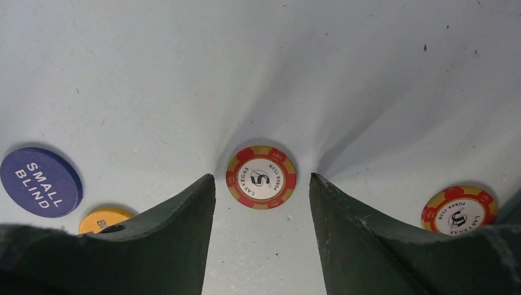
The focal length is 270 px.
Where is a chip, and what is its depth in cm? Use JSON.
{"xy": [261, 173], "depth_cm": 15.1}
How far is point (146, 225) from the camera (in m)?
0.07
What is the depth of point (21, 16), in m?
0.13
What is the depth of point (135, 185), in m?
0.16
